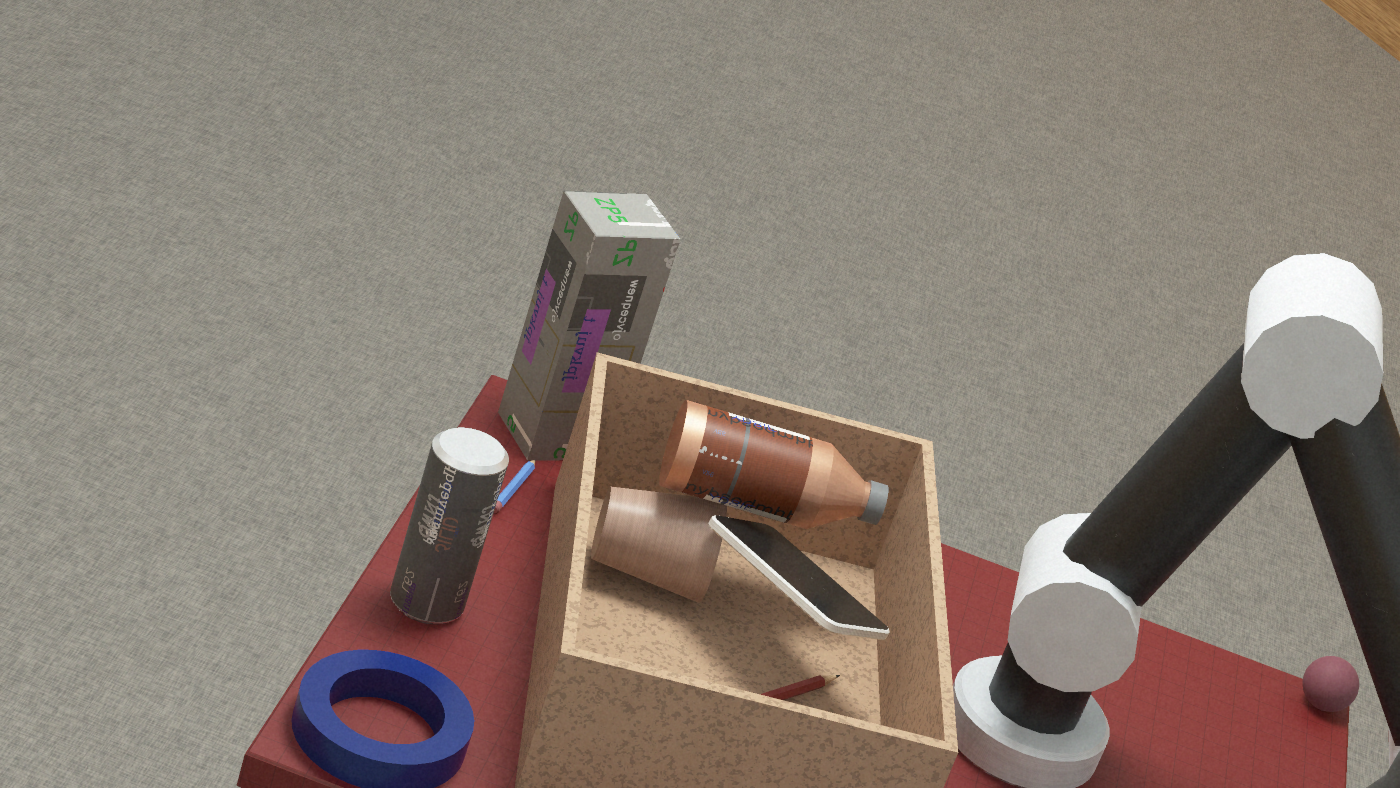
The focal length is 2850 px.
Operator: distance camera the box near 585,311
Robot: I'd estimate 2.11 metres.
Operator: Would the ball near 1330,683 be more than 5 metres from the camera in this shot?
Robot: nope
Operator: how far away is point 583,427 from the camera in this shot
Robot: The depth is 2.04 metres.
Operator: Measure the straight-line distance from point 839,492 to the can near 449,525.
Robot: Roughly 0.29 metres.
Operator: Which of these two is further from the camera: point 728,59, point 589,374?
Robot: Probably point 728,59.
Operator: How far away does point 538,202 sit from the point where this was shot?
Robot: 4.26 metres from the camera.
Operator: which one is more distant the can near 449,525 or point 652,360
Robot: Point 652,360 is further away.
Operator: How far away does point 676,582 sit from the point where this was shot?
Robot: 2.04 metres from the camera.
